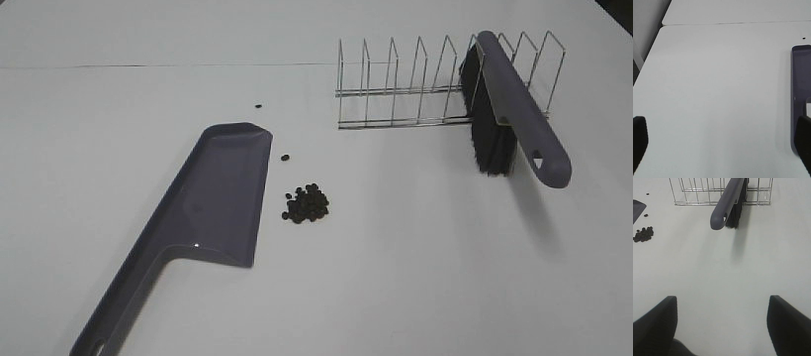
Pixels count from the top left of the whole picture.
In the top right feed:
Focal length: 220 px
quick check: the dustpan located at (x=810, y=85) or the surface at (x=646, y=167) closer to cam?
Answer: The surface at (x=646, y=167).
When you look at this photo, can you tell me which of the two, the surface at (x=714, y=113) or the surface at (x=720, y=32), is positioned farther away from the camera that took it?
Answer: The surface at (x=720, y=32).
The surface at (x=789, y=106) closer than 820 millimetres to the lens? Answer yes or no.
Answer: Yes.
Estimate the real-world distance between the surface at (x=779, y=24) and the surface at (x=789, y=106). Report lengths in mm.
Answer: 274 millimetres.
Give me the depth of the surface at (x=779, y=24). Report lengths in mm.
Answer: 591 millimetres.
